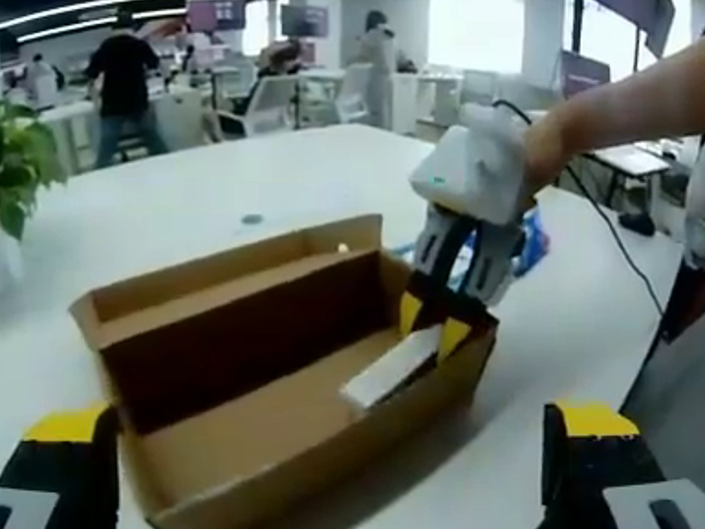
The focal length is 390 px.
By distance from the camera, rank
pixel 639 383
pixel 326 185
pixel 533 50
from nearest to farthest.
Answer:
pixel 639 383
pixel 326 185
pixel 533 50

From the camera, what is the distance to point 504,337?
16.39 inches

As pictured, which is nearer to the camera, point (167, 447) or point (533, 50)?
point (167, 447)

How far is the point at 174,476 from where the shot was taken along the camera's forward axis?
0.822 ft

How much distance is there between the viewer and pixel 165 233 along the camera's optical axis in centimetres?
60.0

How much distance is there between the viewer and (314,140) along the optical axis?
1.16 m

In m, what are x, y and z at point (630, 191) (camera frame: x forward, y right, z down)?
(2.024, 1.830, -0.442)

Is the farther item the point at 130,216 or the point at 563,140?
the point at 130,216

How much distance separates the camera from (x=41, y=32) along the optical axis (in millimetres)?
3749

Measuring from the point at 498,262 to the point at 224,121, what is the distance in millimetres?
2839

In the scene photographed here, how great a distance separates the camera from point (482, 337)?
29.3 centimetres

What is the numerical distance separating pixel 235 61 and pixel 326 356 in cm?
354.7

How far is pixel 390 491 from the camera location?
26.2cm

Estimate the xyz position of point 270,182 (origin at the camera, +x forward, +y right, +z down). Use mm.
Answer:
(822, -180, -180)

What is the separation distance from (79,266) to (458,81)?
4987 millimetres

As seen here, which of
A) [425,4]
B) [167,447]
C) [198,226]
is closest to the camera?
[167,447]

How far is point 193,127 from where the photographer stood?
285.4 centimetres

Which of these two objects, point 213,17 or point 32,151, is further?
point 213,17

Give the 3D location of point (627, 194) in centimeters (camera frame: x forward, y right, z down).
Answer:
(197.9, 175.0, -40.6)

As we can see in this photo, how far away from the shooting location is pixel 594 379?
351 mm

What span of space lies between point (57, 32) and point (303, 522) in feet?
22.93

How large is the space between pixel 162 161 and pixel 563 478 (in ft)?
3.66

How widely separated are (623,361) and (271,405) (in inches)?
15.65
